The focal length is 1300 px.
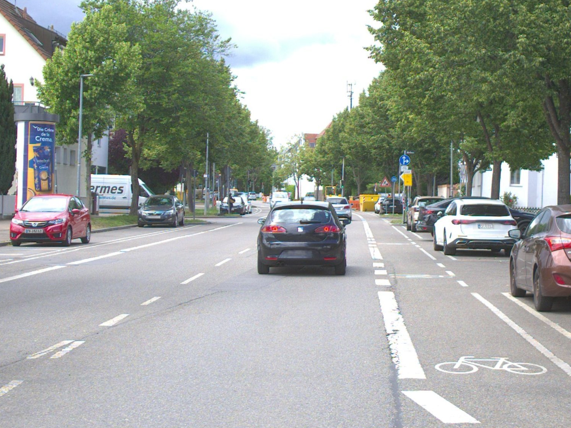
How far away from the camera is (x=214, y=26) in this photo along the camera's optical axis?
66379 mm

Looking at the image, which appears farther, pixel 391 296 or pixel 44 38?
pixel 44 38

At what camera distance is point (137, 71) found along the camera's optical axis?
2160 inches

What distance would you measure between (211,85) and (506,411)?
188 feet

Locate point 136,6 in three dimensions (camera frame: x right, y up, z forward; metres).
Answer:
(-7.37, 10.20, 64.49)

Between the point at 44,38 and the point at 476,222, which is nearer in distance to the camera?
the point at 476,222

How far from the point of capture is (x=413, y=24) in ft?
114

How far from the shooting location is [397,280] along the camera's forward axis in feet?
81.0

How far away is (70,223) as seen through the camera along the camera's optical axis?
37516 millimetres

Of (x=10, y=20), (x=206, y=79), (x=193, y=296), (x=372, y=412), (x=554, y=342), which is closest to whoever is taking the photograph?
(x=372, y=412)

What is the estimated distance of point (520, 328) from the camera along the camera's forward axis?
15827mm

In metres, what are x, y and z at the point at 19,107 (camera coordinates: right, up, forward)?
(-11.32, 4.49, 55.46)

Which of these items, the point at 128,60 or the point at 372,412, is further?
the point at 128,60

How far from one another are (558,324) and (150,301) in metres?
6.05

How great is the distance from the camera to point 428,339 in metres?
14.4

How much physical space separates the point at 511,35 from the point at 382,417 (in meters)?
23.7

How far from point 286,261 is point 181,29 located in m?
39.8

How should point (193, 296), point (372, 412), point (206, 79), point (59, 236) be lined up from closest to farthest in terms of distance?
point (372, 412), point (193, 296), point (59, 236), point (206, 79)

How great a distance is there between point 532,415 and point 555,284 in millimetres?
8314

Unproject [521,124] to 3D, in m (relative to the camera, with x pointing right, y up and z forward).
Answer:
(8.89, 3.36, 49.22)

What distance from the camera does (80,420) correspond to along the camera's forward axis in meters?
9.05

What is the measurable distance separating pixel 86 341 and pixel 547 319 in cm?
622

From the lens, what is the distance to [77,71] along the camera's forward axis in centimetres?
5413
